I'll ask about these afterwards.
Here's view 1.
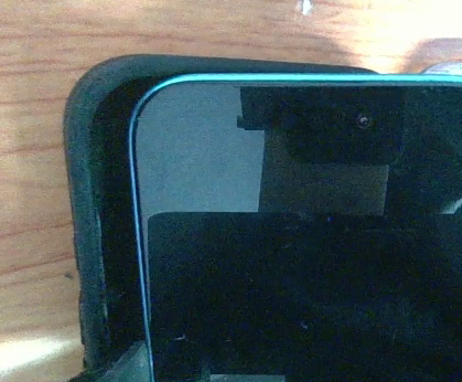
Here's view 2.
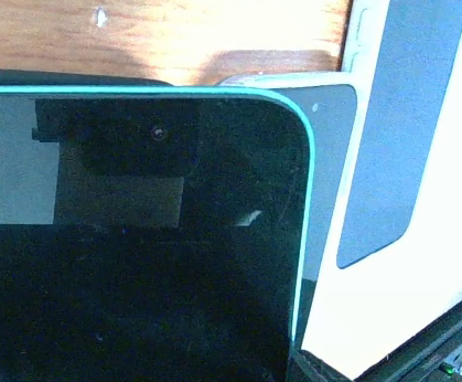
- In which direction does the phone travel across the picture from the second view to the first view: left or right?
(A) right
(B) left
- A
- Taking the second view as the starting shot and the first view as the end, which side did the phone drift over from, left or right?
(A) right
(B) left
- B
